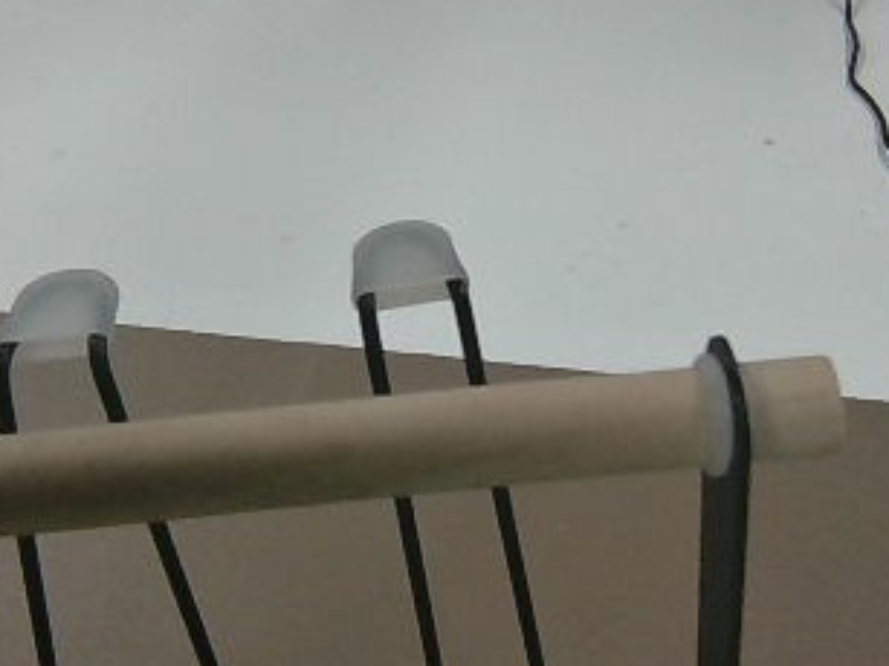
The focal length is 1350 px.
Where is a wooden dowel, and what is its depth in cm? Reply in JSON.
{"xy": [123, 476], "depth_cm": 18.0}
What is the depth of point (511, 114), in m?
0.779
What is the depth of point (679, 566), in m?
0.382
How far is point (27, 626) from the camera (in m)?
0.382
